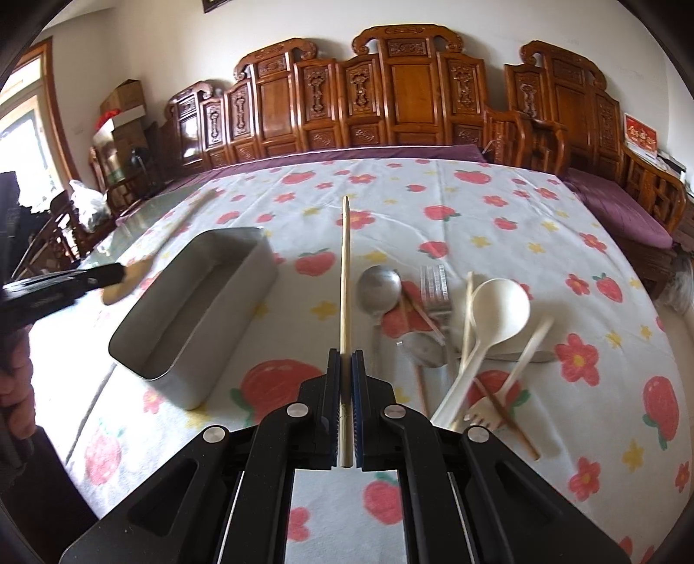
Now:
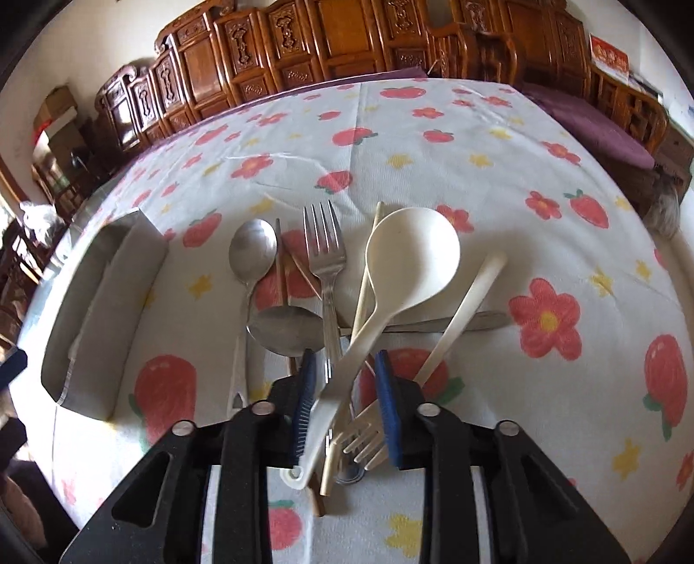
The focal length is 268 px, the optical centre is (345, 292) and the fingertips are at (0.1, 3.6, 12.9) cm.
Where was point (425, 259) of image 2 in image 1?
[507, 313]
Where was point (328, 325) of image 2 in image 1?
[448, 350]
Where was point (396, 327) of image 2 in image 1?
[489, 356]
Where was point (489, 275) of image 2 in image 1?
[543, 329]
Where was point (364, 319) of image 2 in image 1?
[470, 349]
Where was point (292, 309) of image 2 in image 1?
[427, 337]
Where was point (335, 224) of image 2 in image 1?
[445, 283]
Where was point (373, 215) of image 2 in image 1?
[467, 280]
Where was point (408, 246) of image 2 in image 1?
[497, 304]
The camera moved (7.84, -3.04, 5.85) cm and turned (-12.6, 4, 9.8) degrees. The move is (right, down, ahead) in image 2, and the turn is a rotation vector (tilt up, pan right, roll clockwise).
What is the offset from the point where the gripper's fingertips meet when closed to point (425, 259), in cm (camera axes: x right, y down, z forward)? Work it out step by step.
Same point in image 1: (507, 313)
Lens distortion: too large to triangulate
Depth: about 14.8 cm
Right of the camera: about 4.6 cm
Down from the camera: about -1.9 cm
Offset = (right, down, depth) - fingertips = (4.6, -1.9, 14.8) - (0.1, 3.6, 12.9) = (4.5, -5.5, 1.9) cm
Would closing now pinch that exact spot? no
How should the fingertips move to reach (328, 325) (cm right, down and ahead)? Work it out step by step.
Same point in image 1: (448, 350)
Lens distortion: too large to triangulate
Depth: about 14.8 cm
Right of the camera = (x - centre x) * depth / focal length = (328 - 345) * 14.8 / 268 = -0.9 cm
Down from the camera = (y - centre y) * depth / focal length = (325 - 292) * 14.8 / 268 = 1.8 cm
Offset = (right, down, depth) - fingertips = (-0.9, 1.8, 14.8) - (0.1, 3.6, 12.9) = (-1.0, -1.8, 1.9) cm
Would closing now pinch that exact spot? no
